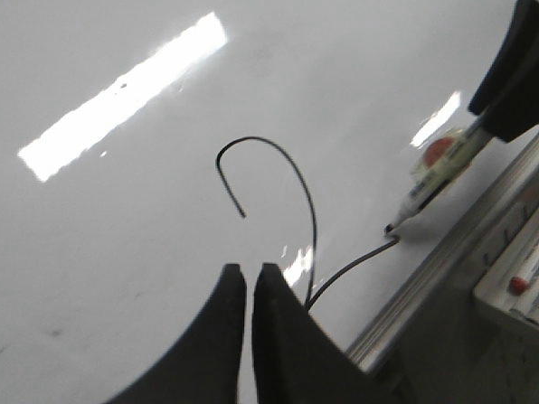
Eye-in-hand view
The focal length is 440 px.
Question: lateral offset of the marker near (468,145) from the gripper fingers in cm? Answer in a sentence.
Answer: The sideways correction needed to align the end effector with the marker near (468,145) is 13.4 centimetres right.

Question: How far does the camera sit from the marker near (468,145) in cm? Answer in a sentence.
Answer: Looking through the camera, the marker near (468,145) is about 27.1 centimetres away.

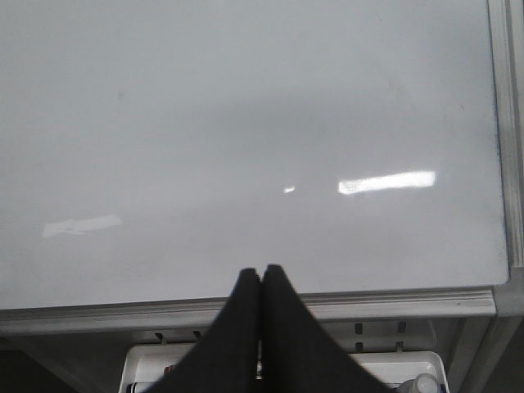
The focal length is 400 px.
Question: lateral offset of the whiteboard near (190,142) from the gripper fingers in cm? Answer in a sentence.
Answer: The sideways correction needed to align the end effector with the whiteboard near (190,142) is 5.1 centimetres left.

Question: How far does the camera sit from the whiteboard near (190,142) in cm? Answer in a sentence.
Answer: Looking through the camera, the whiteboard near (190,142) is about 28.1 centimetres away.

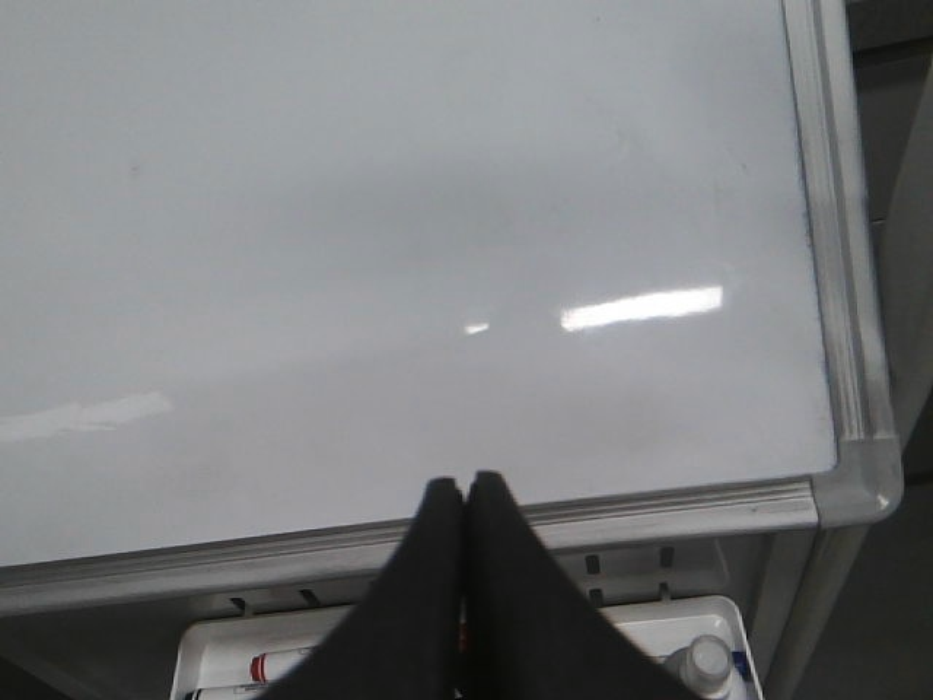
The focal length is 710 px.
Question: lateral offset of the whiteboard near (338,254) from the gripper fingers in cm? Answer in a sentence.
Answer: The sideways correction needed to align the end effector with the whiteboard near (338,254) is 4.9 centimetres left.

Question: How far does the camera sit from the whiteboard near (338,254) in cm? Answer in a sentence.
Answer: Looking through the camera, the whiteboard near (338,254) is about 27.2 centimetres away.

